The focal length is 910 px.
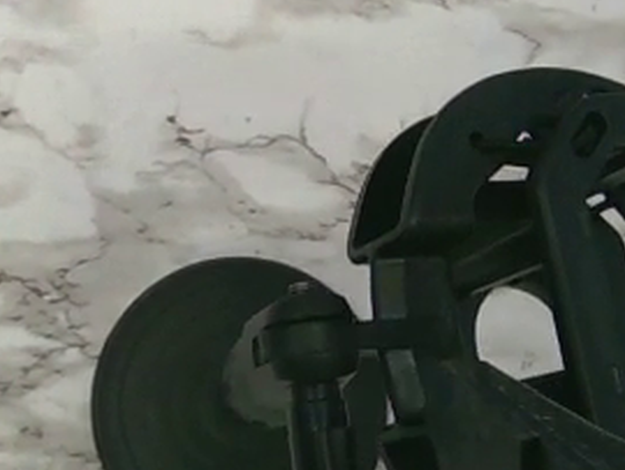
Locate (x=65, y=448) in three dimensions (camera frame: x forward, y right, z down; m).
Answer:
(0.327, -0.091, 0.079)

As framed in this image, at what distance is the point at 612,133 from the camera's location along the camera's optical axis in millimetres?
177

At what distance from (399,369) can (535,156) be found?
48 mm

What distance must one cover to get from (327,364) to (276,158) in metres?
0.21

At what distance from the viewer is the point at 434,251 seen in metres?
0.18

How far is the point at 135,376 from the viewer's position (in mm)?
322

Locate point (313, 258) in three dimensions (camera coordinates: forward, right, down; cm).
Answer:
(35.9, 0.0, 0.9)

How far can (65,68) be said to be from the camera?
361mm

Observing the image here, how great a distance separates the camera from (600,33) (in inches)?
15.86

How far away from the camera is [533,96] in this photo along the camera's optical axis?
0.19 m

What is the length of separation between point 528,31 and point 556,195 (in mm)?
246

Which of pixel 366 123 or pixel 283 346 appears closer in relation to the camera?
pixel 283 346

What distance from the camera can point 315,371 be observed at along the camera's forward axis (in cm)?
16.3

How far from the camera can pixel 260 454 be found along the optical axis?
321 mm

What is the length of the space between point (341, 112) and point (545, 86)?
19.0 cm

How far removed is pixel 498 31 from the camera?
1.298 ft

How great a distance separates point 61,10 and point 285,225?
0.13 metres

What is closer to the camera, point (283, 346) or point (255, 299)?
point (283, 346)

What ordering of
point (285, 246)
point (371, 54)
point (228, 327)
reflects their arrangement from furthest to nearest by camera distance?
point (371, 54), point (285, 246), point (228, 327)

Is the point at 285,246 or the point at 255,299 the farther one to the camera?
the point at 285,246

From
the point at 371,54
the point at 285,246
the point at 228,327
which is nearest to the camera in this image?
the point at 228,327

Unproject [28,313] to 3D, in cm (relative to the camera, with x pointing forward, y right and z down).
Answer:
(33.6, -10.8, 3.0)

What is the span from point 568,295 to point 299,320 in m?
0.05
